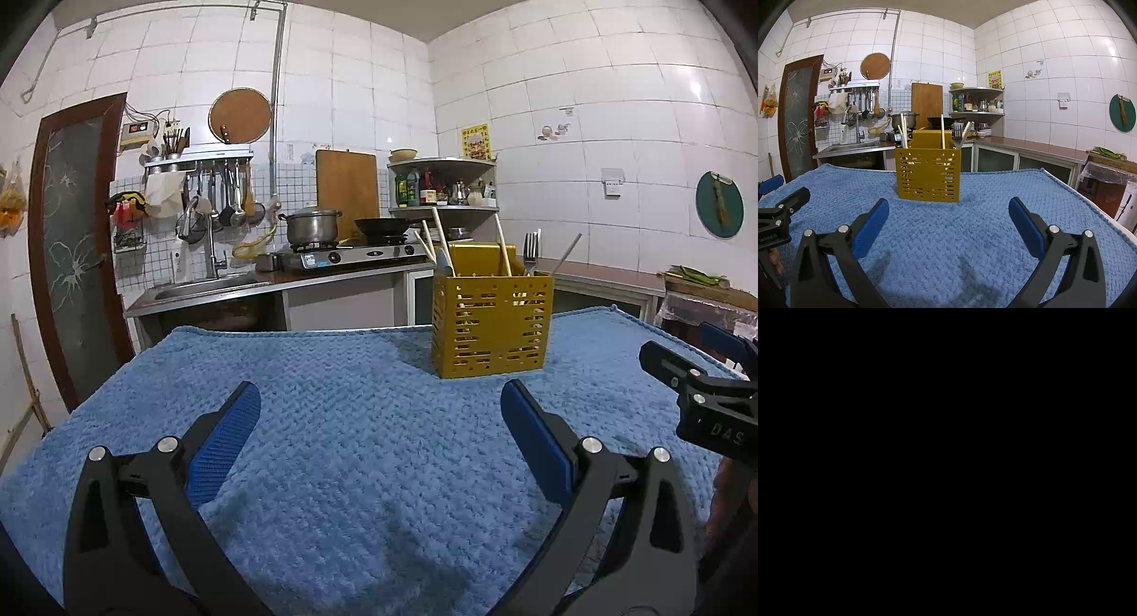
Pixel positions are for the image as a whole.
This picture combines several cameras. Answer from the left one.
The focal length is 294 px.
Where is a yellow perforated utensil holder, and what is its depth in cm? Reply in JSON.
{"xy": [491, 324], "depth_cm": 34.0}
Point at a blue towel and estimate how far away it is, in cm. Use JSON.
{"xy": [331, 403], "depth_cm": 31.0}
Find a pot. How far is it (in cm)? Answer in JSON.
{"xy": [312, 226], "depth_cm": 126.9}
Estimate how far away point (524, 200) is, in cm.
165.6
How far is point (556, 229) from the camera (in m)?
1.52
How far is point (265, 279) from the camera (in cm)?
115.9
